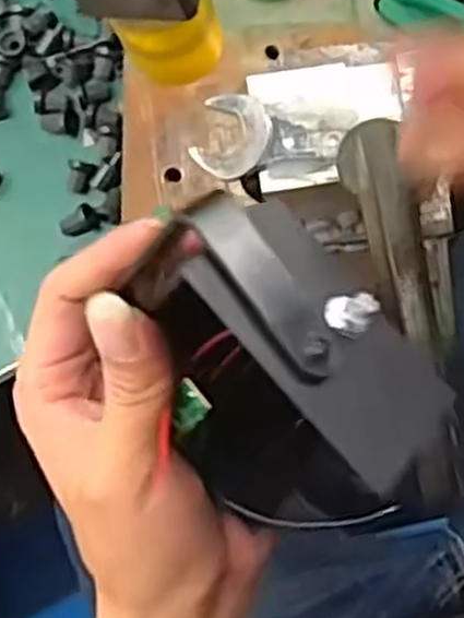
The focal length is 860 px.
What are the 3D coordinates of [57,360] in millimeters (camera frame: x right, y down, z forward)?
(-54, 15, 292)

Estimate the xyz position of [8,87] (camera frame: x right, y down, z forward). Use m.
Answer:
(-0.124, -0.124, 0.489)

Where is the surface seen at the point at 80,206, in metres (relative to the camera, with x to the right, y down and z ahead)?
(-0.078, -0.055, 0.467)

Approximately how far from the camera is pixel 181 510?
0.950 feet

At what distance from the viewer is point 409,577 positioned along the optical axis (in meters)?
0.569

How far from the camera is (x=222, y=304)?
0.235 meters

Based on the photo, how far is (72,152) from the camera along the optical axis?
1.590 ft

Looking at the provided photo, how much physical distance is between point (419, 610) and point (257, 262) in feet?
1.280

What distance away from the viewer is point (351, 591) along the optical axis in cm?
58.2

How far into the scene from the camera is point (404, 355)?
24.6 centimetres

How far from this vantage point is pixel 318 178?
0.337 m

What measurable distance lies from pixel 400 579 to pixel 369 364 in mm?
368

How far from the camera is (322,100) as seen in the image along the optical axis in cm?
34.0

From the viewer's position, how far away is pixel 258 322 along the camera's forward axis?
234 millimetres
